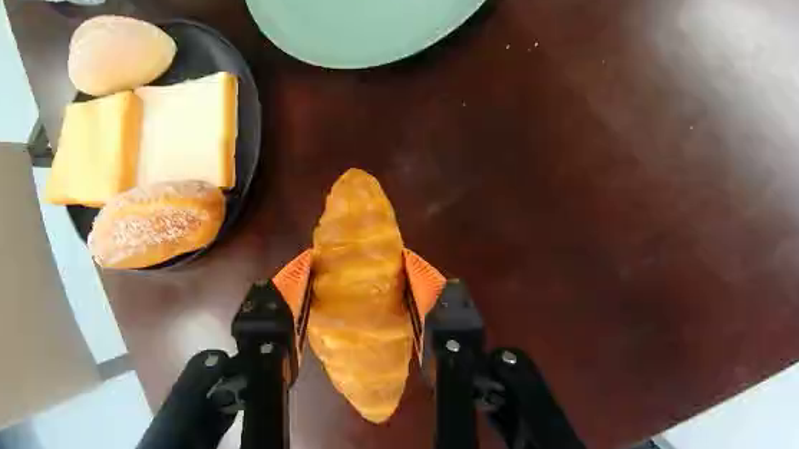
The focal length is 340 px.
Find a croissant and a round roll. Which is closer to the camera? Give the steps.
Croissant: at (359, 327), depth ≈ 17.0 cm
Round roll: at (154, 223), depth ≈ 26.7 cm
Compare the depths: 17.0 < 26.7
Closer to the camera: croissant
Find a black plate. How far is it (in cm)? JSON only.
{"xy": [205, 53], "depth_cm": 34.0}
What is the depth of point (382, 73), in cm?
29.4
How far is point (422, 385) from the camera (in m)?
0.262
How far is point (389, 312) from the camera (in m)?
0.172
